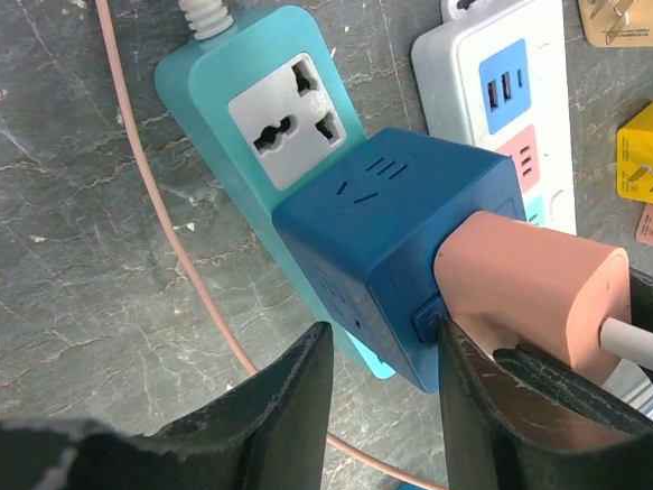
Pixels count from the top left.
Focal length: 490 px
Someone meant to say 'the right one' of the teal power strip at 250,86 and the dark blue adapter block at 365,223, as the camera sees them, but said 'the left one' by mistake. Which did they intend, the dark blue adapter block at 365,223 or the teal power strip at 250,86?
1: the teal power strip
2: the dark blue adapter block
2
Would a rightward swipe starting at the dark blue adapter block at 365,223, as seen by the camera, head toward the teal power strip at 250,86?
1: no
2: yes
1
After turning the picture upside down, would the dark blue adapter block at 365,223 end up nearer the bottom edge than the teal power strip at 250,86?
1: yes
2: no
2
